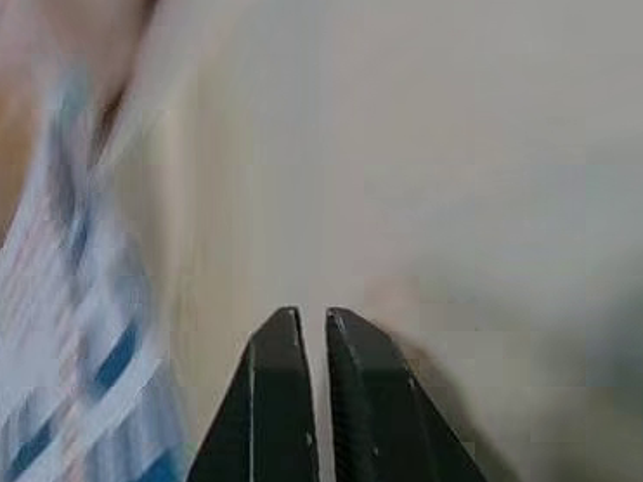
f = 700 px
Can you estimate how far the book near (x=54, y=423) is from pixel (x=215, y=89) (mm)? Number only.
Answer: 119
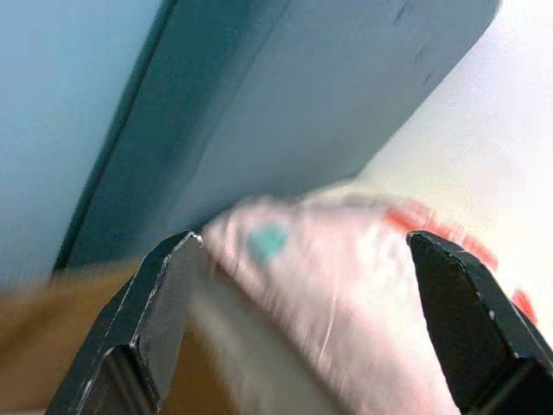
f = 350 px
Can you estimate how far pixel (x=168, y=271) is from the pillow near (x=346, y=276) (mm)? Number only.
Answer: 316
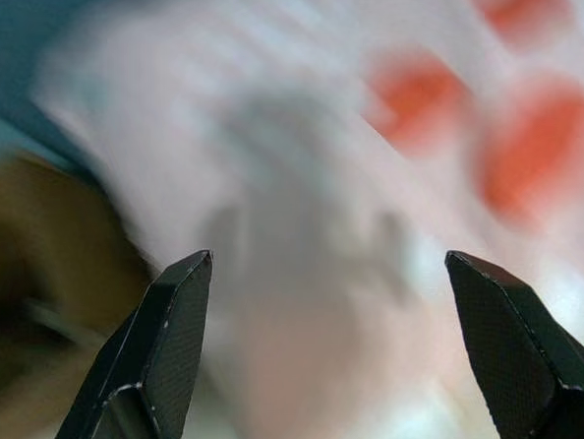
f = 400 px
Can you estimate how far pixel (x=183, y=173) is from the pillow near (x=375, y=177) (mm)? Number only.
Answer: 104
